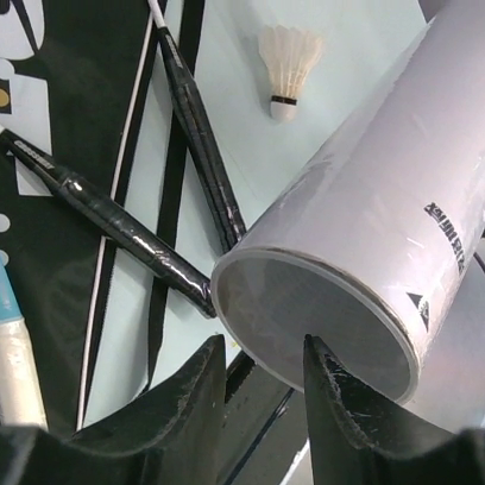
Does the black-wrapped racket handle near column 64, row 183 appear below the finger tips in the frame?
No.
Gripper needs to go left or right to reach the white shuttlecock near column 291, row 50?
Right.
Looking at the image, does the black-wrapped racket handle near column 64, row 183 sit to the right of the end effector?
No.
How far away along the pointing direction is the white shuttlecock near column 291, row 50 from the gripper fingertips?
Around 375mm.
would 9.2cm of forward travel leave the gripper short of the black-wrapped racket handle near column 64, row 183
Yes.
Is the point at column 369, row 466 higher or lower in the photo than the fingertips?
Lower.
